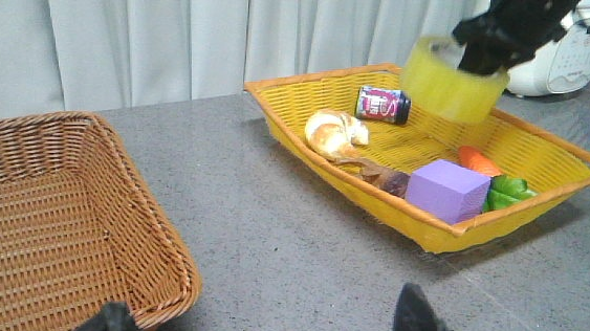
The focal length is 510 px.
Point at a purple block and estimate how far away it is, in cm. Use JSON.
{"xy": [446, 189], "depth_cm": 50.2}
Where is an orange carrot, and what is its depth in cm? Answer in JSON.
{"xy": [472, 159], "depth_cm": 65.1}
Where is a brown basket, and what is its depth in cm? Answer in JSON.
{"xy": [58, 230], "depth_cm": 50.1}
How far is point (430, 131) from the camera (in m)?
0.761
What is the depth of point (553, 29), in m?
0.539
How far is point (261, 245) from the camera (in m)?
0.530
